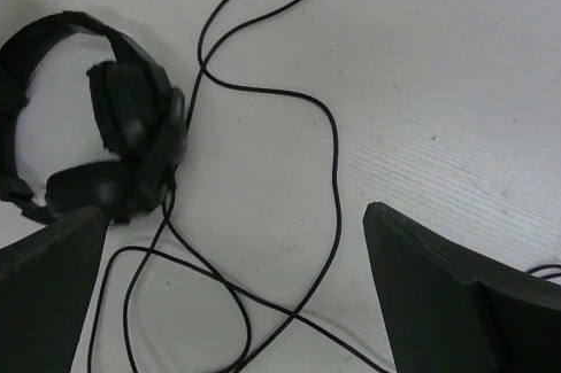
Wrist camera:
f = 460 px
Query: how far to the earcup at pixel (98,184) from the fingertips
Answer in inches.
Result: The fingertips are 8.0 in from the earcup at pixel (98,184).
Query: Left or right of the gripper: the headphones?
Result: Left!
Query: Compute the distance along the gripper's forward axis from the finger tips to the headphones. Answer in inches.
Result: 6.0 in more.
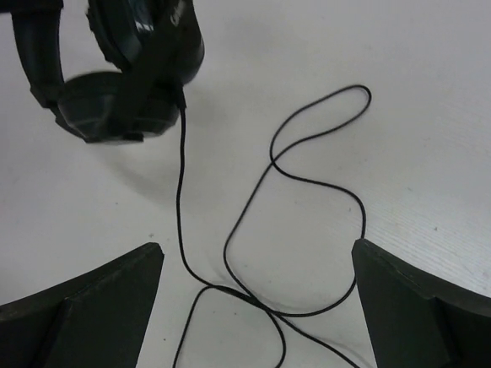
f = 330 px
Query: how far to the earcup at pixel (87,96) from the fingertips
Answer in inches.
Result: The fingertips are 6.6 in from the earcup at pixel (87,96).
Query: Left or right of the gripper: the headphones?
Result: Left!
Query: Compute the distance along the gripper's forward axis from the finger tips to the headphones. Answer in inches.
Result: 5.4 in more.
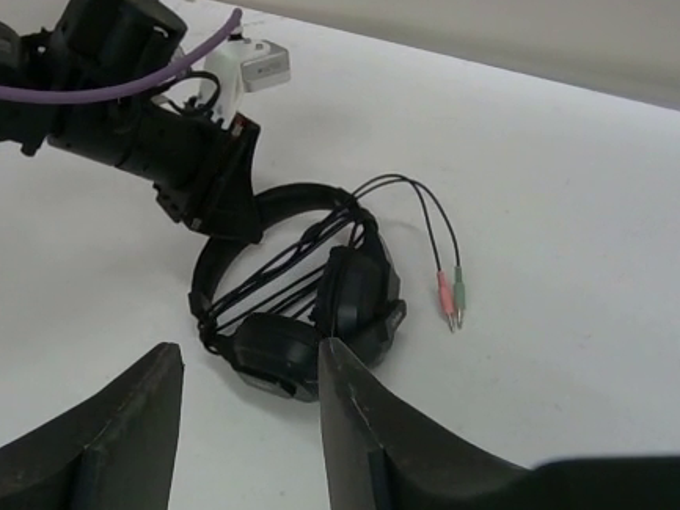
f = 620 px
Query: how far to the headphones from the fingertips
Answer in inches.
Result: The fingertips are 11.5 in from the headphones.
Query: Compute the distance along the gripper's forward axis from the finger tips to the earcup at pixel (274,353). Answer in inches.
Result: 6.0 in more.
